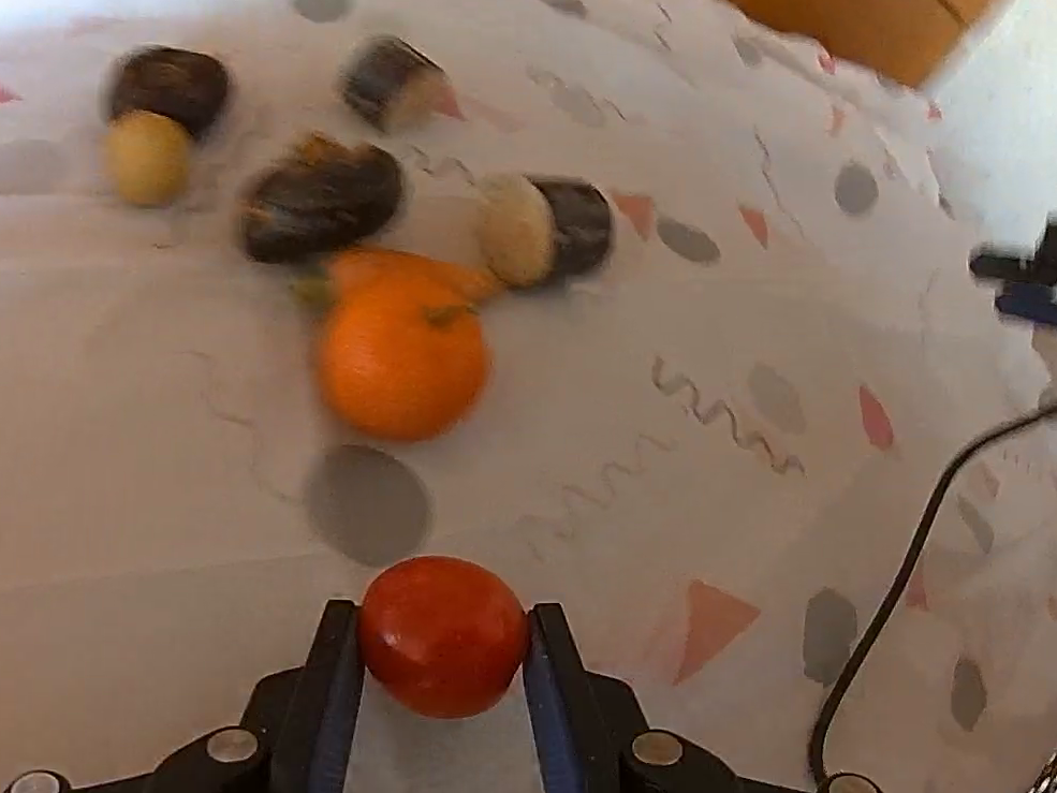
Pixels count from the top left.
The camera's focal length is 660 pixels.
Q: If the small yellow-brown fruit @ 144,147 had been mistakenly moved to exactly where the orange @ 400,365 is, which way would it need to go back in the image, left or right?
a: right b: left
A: b
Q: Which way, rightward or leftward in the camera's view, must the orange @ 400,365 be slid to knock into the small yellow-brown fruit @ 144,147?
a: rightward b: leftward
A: b
